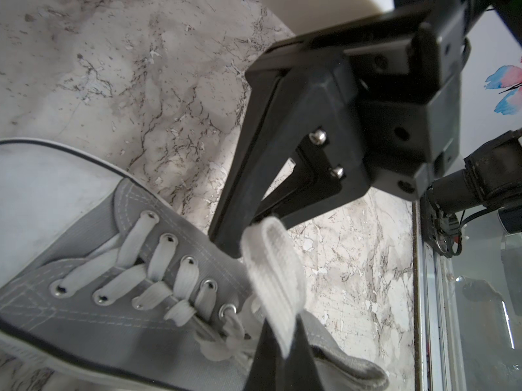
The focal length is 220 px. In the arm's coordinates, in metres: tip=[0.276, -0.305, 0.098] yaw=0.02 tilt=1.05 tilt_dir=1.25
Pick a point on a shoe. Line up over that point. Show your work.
Shoe: pixel (104, 292)
Where the gripper would land: (221, 324)
Error right in the picture ≈ -0.071 m
Error up in the picture ≈ 0.011 m
Picture right, in the arm's axes = (cos(yaw), sin(yaw)) = (cos(0.02), sin(0.02)) = (1.000, 0.020)
Picture up, in the arm's axes = (-sin(yaw), cos(yaw)) = (-0.020, 1.000)
Move = error right * picture right + error up * picture up = -0.071 * (1.000, 0.020) + 0.011 * (-0.020, 1.000) = (-0.071, 0.010) m
Target = tip + move = (0.276, -0.305) + (-0.071, 0.010) = (0.205, -0.295) m
Length of the move = sqrt((-0.071)^2 + 0.010^2) = 0.072 m
Lined up before moving (within 0.02 m)? 0.072 >= 0.02, so no
